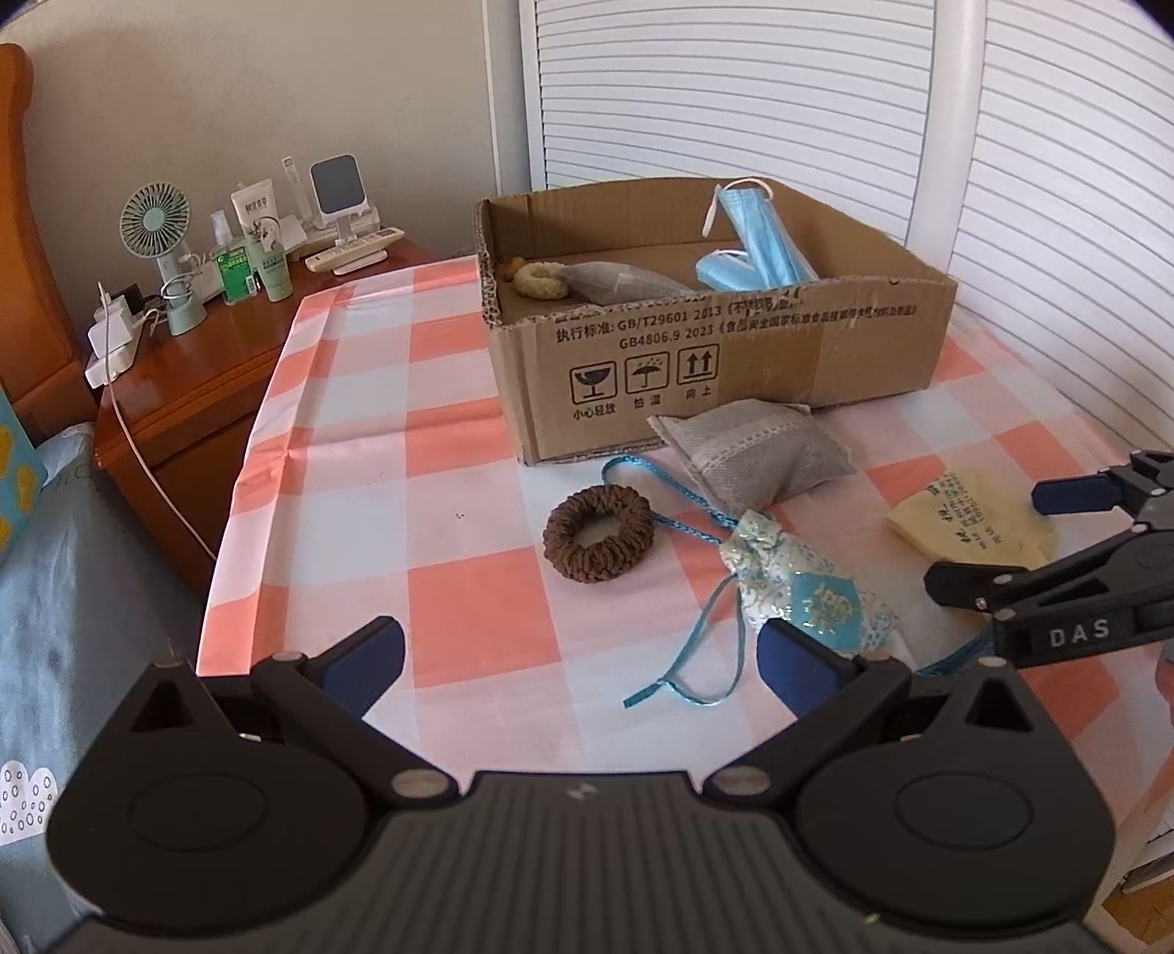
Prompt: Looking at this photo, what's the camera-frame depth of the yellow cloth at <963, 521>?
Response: Approx. 8.6in.

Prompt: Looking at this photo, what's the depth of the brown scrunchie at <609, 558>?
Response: Approx. 8.2in.

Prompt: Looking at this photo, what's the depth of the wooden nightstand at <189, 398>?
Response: Approx. 17.8in.

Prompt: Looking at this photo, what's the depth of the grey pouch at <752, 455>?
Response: Approx. 8.9in.

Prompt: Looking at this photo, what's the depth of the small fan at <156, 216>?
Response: Approx. 18.5in.

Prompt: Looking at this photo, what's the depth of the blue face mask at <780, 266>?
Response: Approx. 11.6in.

